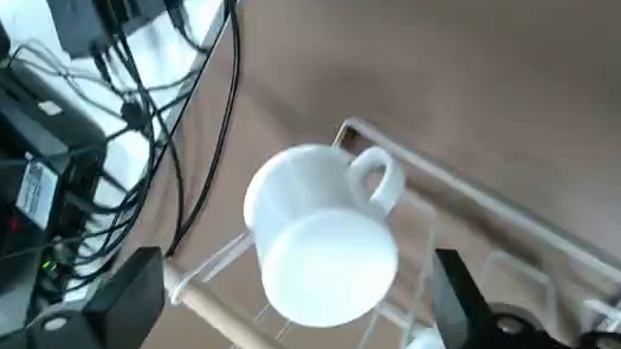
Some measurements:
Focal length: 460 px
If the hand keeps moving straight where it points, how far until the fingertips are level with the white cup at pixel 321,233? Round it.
about 5 centimeters
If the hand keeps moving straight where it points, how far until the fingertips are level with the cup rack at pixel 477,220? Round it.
about 18 centimeters
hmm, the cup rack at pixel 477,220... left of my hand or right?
right
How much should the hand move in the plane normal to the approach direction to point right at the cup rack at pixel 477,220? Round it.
right 12 centimeters, down 6 centimeters
